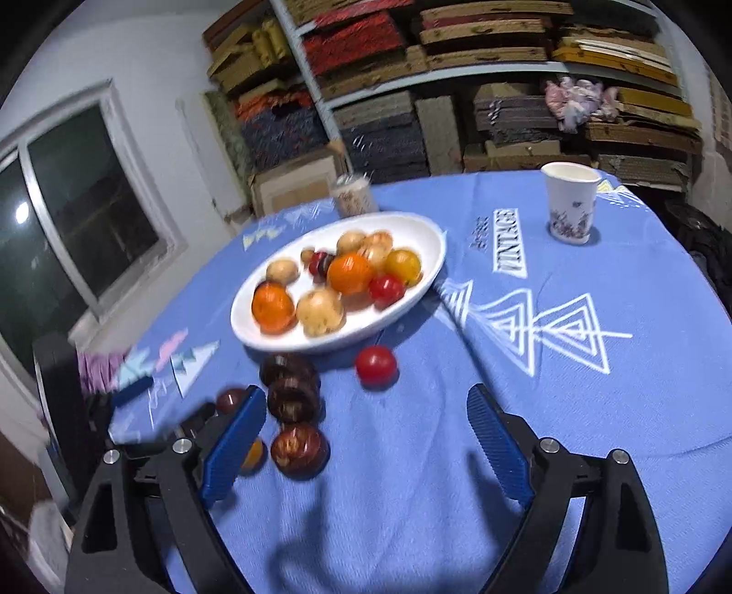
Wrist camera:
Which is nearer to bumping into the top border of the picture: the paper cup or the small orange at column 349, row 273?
The paper cup.

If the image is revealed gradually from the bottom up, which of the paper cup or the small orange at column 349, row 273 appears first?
The small orange.

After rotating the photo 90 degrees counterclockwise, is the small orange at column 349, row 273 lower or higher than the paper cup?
Lower.

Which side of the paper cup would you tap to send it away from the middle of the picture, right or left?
Left.

